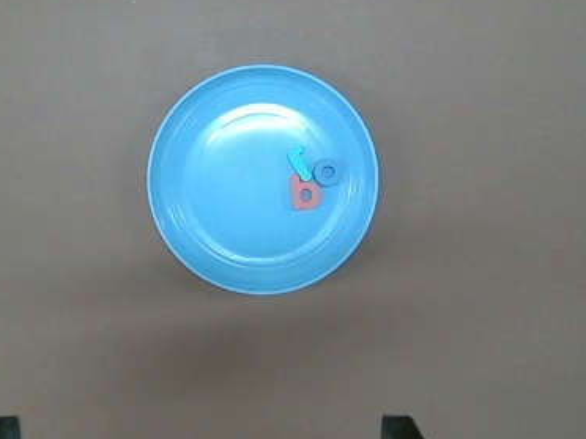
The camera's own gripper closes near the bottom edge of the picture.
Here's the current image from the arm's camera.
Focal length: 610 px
### how do i move the hand so it points straight at the blue plate at pixel column 262, row 159, left/right and up/down
I need it in centimetres. Use signs: + is right and down.
2.8, -6.4

### how far forward along the gripper's axis is the blue plate at pixel column 262, row 159 relative to the finger tips
I need it in centimetres.
38.0

